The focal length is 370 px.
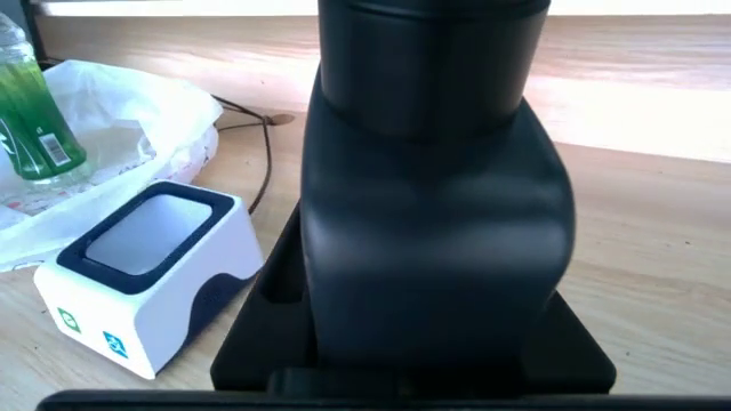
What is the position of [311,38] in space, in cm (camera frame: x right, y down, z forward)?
(-7.7, -24.1, 54.0)

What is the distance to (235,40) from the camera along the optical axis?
59.9 centimetres

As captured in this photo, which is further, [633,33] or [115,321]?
[633,33]

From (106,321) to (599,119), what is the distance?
0.496m

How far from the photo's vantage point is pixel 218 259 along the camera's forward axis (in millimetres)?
260

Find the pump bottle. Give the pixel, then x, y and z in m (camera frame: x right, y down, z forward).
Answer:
(434, 228), at (0.009, 0.003, 0.052)

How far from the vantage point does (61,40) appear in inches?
29.97

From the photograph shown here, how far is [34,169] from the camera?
0.425 metres

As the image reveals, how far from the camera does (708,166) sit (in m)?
0.402

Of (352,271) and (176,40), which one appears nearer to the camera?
(352,271)

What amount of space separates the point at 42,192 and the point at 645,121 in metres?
0.687

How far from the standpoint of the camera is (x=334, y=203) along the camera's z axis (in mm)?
53

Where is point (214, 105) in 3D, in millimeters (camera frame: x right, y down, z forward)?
(-184, -124, 463)

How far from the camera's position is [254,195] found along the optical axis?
1.338 feet

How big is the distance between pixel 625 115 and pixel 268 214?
1.313 feet

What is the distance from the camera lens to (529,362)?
7.0 cm
